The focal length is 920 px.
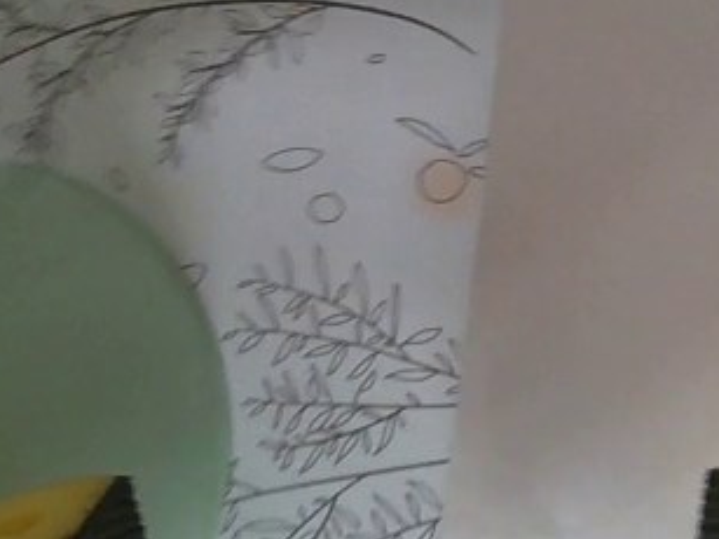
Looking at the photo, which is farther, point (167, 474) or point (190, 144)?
point (190, 144)

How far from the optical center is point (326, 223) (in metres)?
0.172

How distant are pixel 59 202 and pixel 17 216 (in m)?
0.018

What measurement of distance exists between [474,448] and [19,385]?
0.073 meters

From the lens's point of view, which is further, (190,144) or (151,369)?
(190,144)

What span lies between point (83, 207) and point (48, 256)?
39mm

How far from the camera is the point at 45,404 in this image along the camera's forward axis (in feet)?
0.384

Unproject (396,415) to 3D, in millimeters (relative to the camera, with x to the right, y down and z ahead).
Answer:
(7, 26, 170)

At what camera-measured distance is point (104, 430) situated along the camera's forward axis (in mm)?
126

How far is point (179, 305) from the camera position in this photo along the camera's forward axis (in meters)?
0.162

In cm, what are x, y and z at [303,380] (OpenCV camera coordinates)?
(-1.0, 2.0, 17.5)

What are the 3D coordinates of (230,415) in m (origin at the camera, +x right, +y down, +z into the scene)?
(-0.024, 0.027, 0.178)

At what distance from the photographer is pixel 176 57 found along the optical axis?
0.584ft

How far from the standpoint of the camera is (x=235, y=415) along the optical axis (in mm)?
179

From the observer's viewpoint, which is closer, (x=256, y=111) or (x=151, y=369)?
(x=151, y=369)

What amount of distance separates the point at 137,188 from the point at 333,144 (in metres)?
0.041

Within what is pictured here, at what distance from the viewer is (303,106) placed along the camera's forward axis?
17.1 centimetres

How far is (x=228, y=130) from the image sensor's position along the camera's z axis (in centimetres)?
17.6

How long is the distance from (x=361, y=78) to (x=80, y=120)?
0.059 meters

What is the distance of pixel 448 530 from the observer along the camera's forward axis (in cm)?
16.3

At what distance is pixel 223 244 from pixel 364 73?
42 mm
